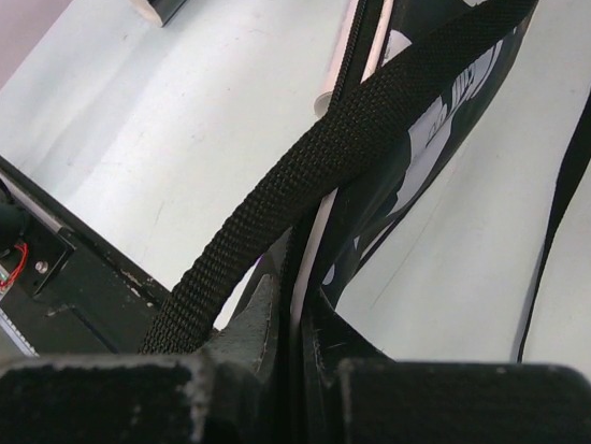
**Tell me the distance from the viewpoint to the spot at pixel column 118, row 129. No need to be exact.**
54 cm.

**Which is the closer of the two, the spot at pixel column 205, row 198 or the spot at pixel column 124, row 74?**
The spot at pixel column 205, row 198.

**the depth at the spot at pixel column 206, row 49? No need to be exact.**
54 cm.

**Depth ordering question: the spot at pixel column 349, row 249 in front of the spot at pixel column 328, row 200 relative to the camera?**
No.

